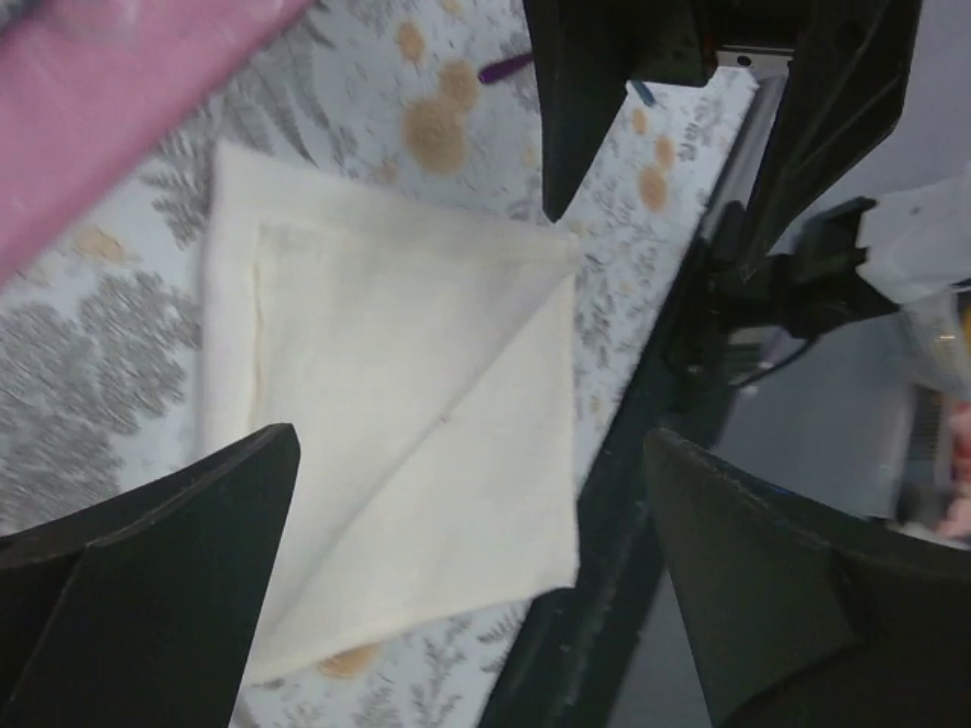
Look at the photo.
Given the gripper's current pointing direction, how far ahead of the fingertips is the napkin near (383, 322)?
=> I'd say 14.6 centimetres.
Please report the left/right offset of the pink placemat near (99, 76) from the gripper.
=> Something like 15.4 centimetres left.
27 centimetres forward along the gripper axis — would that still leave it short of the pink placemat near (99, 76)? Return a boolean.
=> False
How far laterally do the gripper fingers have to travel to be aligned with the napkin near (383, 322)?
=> Best guess: 4.9 centimetres left.
